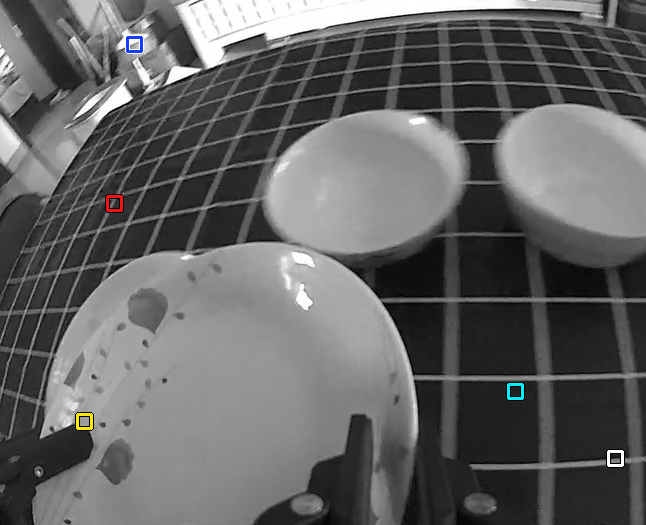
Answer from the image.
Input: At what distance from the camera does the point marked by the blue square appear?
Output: 141.1 cm
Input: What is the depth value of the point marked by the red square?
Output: 40.5 cm
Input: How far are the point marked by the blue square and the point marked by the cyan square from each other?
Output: 186.9 cm
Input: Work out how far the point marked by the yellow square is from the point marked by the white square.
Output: 27.4 cm
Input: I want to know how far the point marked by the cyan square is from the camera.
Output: 17.8 cm
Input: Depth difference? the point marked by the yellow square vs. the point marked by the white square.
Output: 3.1 cm
